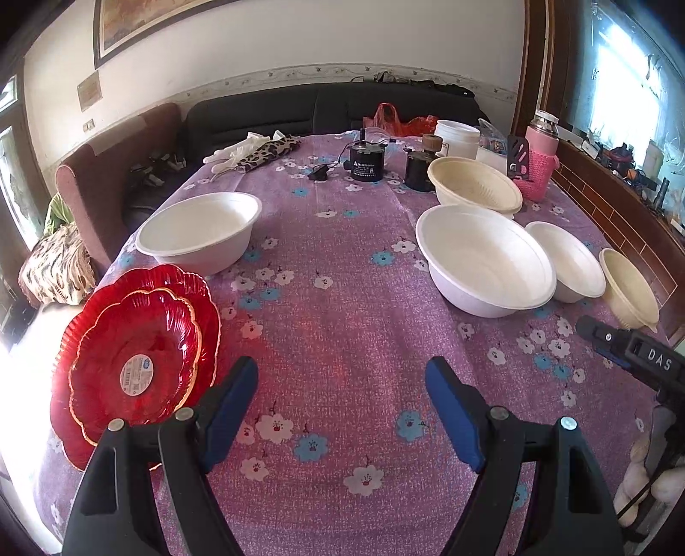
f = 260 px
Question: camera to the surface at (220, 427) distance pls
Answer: Roughly 7.0 cm.

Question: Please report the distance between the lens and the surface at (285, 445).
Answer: Roughly 15.7 cm.

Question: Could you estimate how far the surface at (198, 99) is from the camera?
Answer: Roughly 122.9 cm.

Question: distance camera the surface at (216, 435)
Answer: Roughly 6.6 cm.

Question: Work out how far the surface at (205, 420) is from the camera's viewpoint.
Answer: Roughly 6.7 cm.

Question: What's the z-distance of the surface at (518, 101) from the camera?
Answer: Roughly 104.3 cm.

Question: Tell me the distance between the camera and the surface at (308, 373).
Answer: Roughly 19.6 cm.

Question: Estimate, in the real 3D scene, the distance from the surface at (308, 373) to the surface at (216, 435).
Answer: Roughly 13.3 cm.

